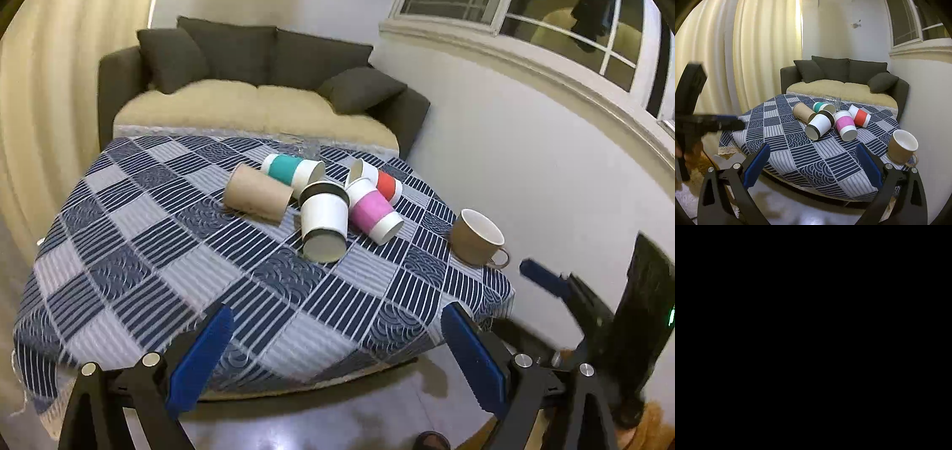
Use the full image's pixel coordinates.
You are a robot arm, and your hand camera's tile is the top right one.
(1) In this picture, how far from the camera is pixel (831,125)? No need to be exact.
Solution: 362 millimeters
(2) closest to cam between the dark grey sofa at (900,90) and pixel (799,143)?
Solution: pixel (799,143)
(3) Distance of pixel (891,76) from the lens? No need to be exact.
Solution: 769 millimeters
(4) Estimate the camera's range to pixel (822,42). No need to be exact.
Solution: 1356 millimeters
(5) Nearer to camera: pixel (741,60), or pixel (877,59)?
Solution: pixel (741,60)
